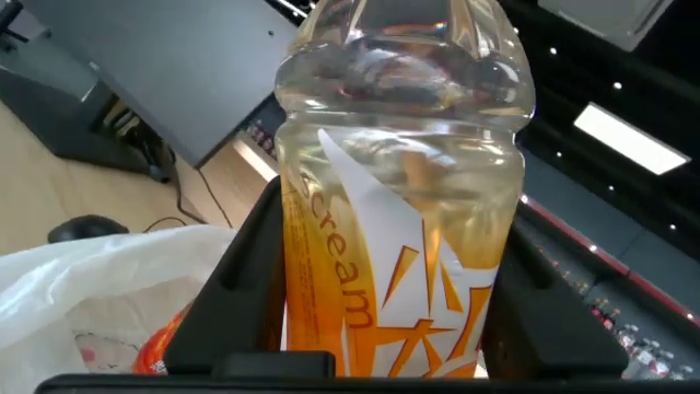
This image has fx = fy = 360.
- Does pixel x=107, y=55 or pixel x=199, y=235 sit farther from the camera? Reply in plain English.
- Probably pixel x=107, y=55.
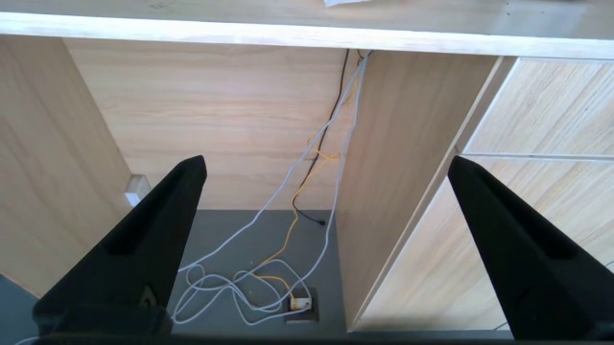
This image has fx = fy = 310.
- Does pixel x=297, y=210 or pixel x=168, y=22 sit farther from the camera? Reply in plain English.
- Probably pixel x=297, y=210.
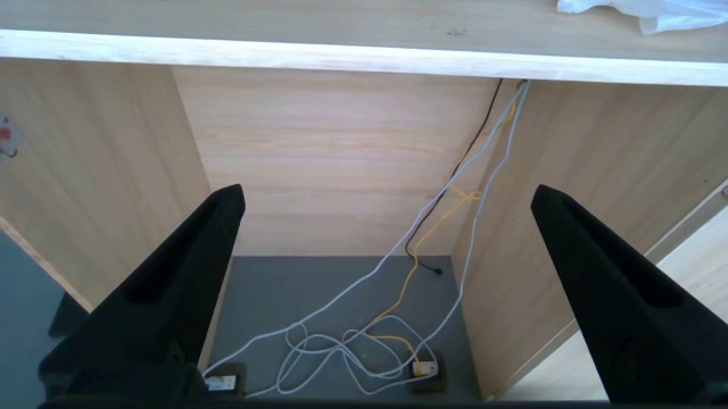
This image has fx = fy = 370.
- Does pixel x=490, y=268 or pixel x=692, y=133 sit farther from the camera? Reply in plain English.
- Probably pixel x=490, y=268.
